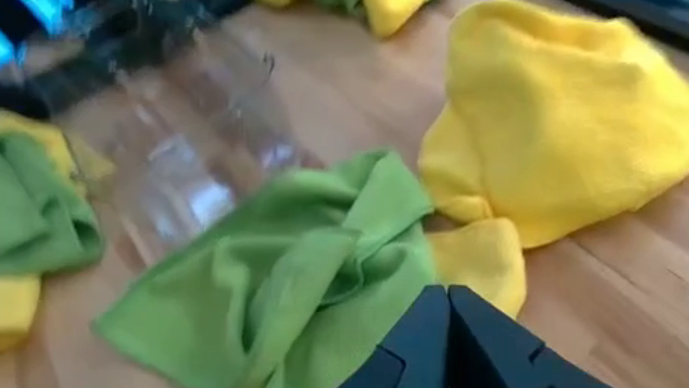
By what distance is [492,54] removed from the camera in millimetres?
370

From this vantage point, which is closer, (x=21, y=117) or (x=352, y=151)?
(x=352, y=151)

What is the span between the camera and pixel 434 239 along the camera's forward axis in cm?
37.0

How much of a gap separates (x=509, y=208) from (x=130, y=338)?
11.89 inches

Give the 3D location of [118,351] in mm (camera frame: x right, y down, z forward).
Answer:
(-173, 122, 390)

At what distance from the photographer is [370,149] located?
17.92 inches

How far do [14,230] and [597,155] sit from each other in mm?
473

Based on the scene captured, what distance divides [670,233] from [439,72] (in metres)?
0.270

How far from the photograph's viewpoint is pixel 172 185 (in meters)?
0.493

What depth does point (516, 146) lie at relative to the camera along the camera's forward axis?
35.2 cm

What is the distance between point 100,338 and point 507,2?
1.358 ft

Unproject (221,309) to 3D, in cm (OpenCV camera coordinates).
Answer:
(-8.8, 8.5, 36.2)

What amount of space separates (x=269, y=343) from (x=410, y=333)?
22.5 cm

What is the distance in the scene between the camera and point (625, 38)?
0.365 meters

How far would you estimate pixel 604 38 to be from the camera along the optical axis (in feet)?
1.186

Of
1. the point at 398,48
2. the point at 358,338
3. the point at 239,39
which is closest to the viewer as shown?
the point at 358,338

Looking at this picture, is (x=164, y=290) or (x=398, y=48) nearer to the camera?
(x=164, y=290)

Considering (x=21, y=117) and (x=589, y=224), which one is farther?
(x=21, y=117)

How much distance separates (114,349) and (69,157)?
9.66 inches

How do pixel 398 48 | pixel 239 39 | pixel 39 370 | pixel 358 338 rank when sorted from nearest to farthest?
pixel 358 338 → pixel 39 370 → pixel 398 48 → pixel 239 39

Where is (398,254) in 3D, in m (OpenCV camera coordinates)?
(0.037, 0.040, 0.320)

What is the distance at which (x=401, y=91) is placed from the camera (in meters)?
0.493

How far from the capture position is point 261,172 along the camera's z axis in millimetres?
473
